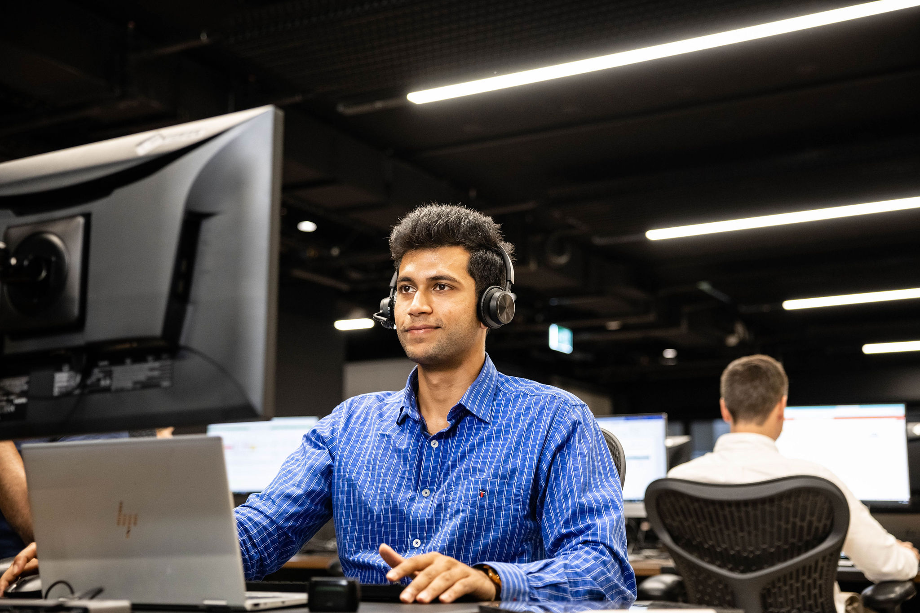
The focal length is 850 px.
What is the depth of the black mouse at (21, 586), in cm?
112.8
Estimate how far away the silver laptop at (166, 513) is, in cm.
93.9
